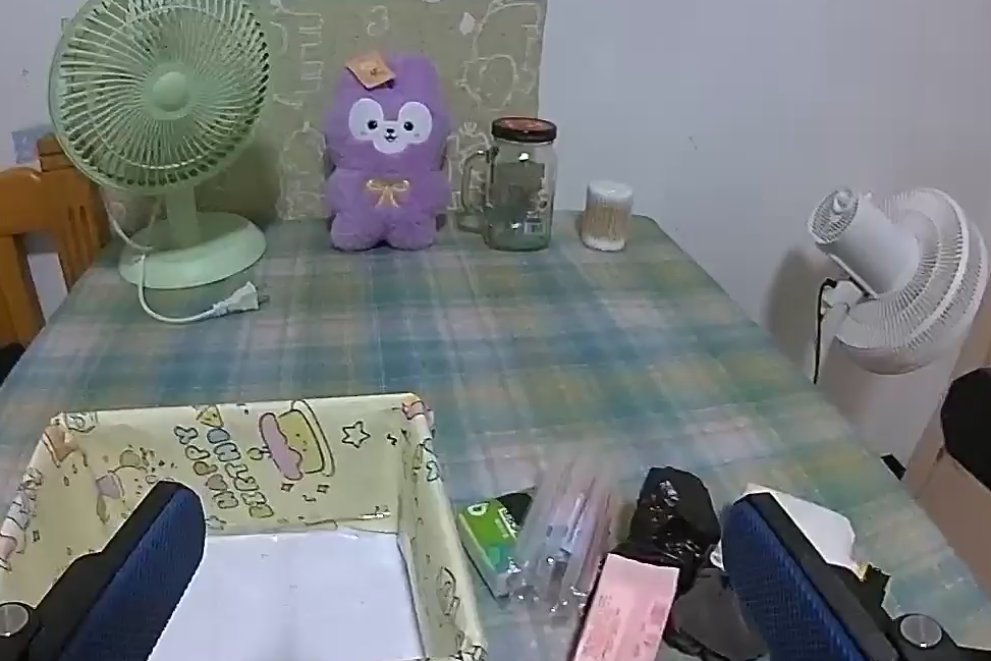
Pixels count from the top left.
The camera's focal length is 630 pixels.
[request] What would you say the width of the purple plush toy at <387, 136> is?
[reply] 130 mm
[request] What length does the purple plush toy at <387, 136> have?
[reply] 183 mm
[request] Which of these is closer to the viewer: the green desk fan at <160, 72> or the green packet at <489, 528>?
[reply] The green packet
